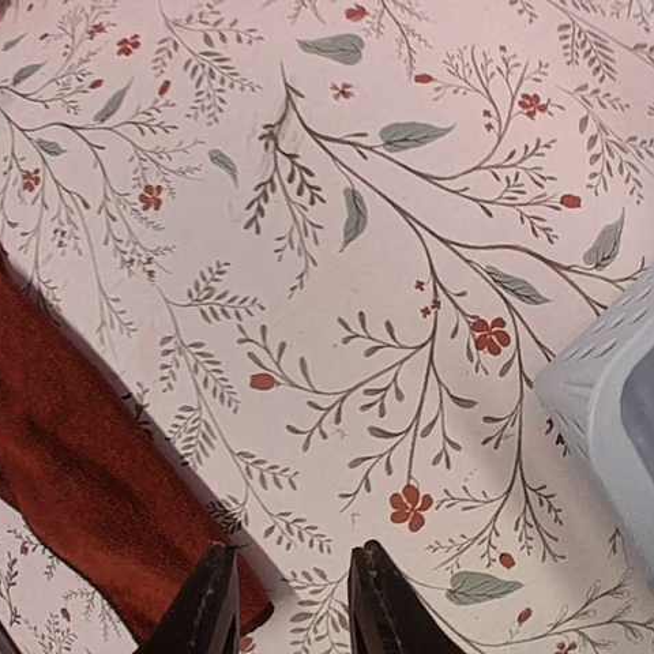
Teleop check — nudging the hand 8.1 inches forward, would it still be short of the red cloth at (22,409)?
No.
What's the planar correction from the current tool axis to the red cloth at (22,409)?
Left by 5.1 inches; down by 1.4 inches.
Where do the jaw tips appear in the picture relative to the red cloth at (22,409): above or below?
Below.
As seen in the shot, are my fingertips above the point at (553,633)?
Yes.
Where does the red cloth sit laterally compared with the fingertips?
Left by 5.1 inches.
